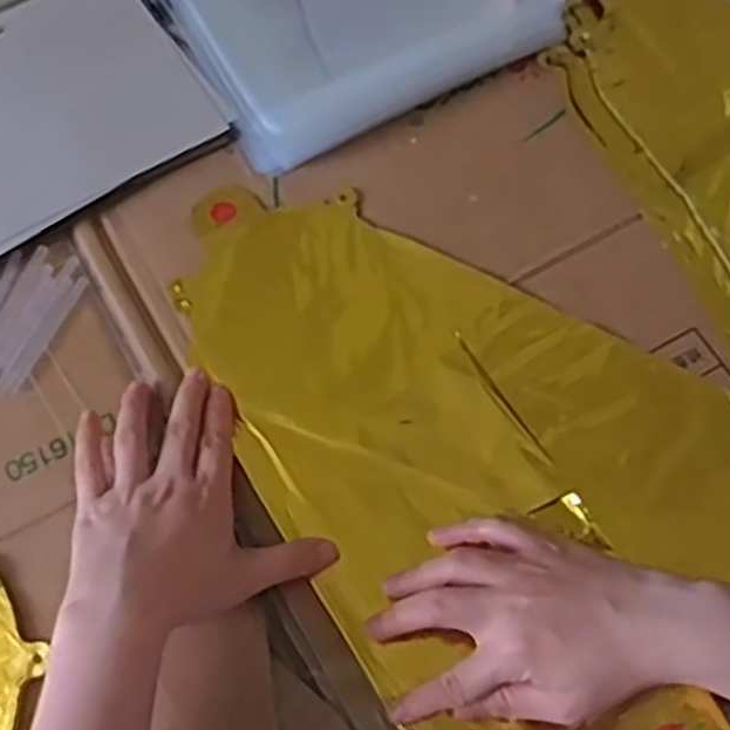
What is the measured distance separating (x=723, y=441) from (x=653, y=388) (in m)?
0.046

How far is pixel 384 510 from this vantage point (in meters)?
0.486

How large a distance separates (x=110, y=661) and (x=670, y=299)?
14.04 inches

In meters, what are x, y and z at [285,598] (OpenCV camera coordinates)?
(-0.040, 0.118, 0.462)

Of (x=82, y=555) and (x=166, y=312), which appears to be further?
(x=166, y=312)

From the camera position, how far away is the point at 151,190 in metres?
0.585

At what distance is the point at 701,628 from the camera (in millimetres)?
411

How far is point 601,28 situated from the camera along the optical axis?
24.33 inches

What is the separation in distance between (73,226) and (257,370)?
15.3 centimetres

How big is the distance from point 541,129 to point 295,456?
25.6 cm

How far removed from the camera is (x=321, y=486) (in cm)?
49.3

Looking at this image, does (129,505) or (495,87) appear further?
(495,87)

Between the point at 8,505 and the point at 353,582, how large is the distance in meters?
0.190

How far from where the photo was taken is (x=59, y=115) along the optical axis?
24.00 inches

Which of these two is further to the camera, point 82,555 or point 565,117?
point 565,117

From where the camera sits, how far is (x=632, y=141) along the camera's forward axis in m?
0.580

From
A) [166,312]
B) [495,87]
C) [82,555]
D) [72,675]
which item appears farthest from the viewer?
[495,87]

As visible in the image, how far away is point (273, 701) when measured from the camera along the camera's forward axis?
17.61 inches

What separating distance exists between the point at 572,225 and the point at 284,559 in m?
0.257

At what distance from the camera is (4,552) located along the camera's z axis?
48.3 cm

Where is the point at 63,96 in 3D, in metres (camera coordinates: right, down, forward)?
(-0.191, -0.169, 0.614)

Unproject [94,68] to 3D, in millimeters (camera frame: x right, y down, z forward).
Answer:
(-173, -188, 621)

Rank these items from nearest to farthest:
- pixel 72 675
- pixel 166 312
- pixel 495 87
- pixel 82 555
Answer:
pixel 72 675 < pixel 82 555 < pixel 166 312 < pixel 495 87
